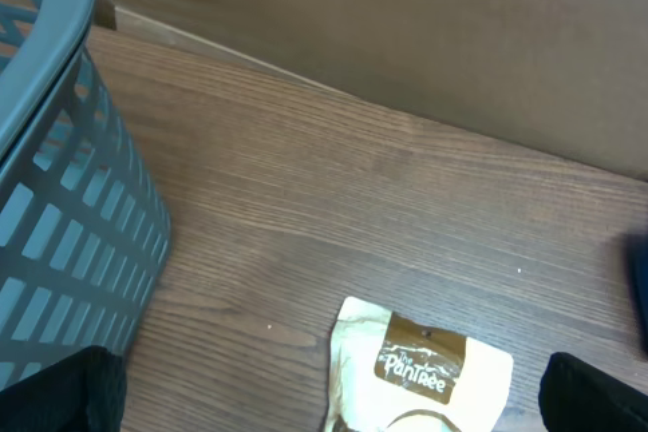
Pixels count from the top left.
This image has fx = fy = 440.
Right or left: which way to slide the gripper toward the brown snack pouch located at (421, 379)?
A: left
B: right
B
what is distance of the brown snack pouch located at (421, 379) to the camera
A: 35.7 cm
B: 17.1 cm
A
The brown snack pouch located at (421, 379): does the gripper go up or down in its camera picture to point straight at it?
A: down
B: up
A
